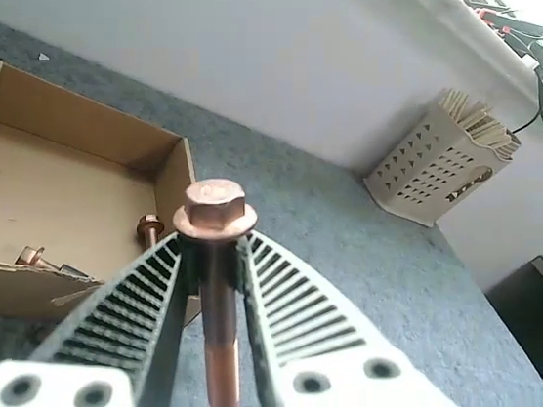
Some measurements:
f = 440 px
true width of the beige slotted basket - 15.3 cm.
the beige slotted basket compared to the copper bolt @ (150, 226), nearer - The copper bolt.
